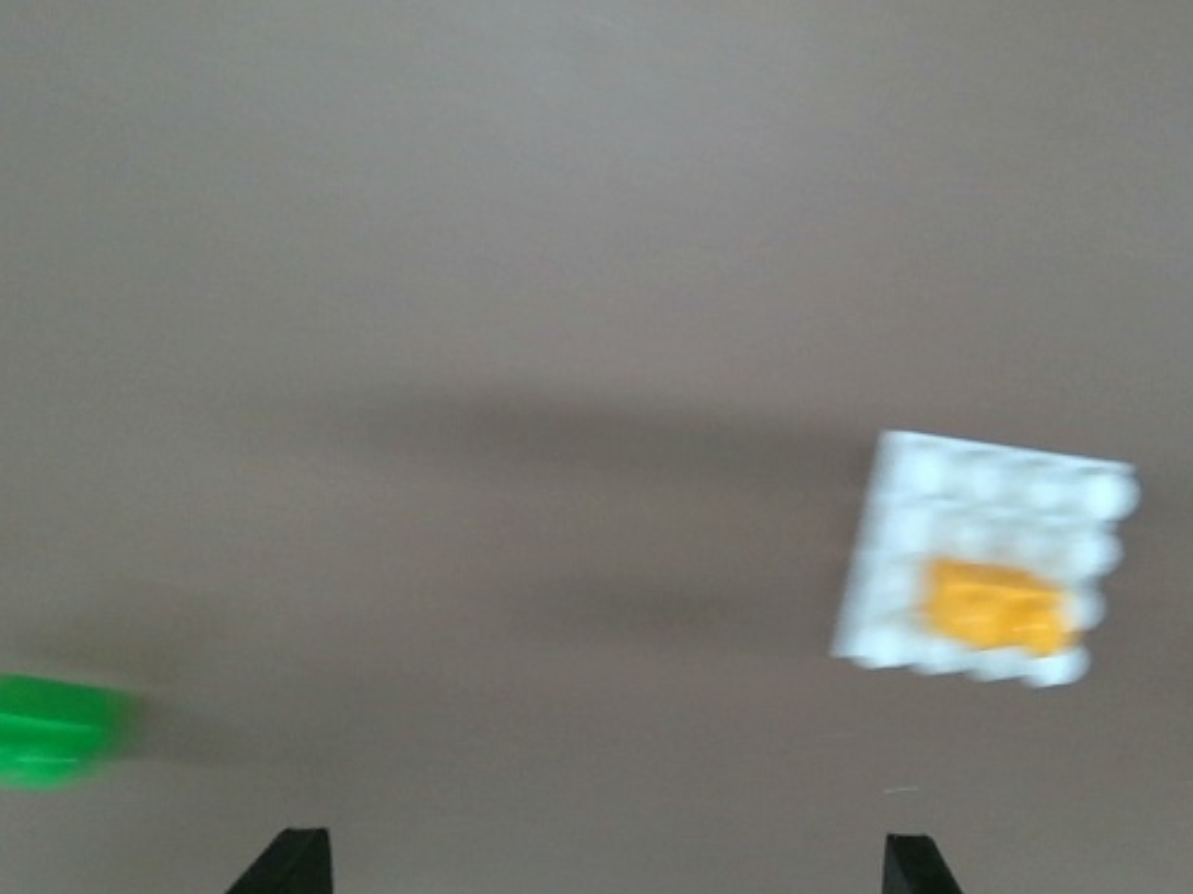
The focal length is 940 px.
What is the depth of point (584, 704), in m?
0.515
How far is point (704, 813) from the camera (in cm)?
54.0
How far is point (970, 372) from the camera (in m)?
0.477
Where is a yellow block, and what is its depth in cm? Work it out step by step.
Pixel: (1001, 606)
Edges: (920, 597), (1068, 617)
Size in the image = sqrt((1068 - 920)**2 + (617 - 597)**2) = 149 px
True size ~ 8.6 cm
Distance = focal length * true size / size in the image = 940 * 8.6 / 149 = 54.3 cm
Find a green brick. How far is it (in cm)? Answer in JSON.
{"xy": [22, 728], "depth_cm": 45.0}
